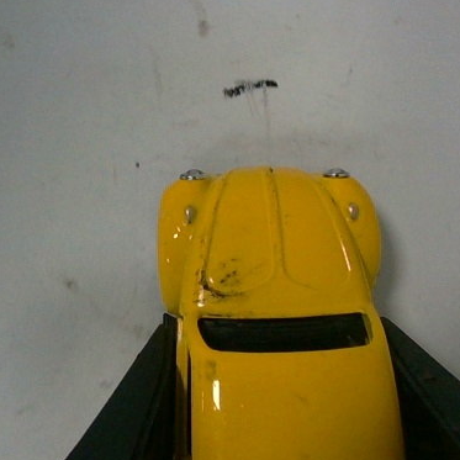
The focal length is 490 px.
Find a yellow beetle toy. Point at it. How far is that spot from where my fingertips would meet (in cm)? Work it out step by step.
Where the fingertips would meet: pixel (251, 335), depth ≈ 10.0 cm
Yellow beetle toy: pixel (276, 332), depth ≈ 8.6 cm
Forward = object depth - fingertip depth = 8.6 - 10.0 = -1.4 cm
Right of the fingertips ≈ 0.3 cm
Down from the fingertips ≈ -0.4 cm
Distance = √(forward² + right² + down²) = √((-1.4)² + 0.3² + (-0.4)²) = 1.5 cm
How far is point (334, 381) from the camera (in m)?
0.080
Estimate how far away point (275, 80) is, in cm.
13.8
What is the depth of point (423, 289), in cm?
12.4
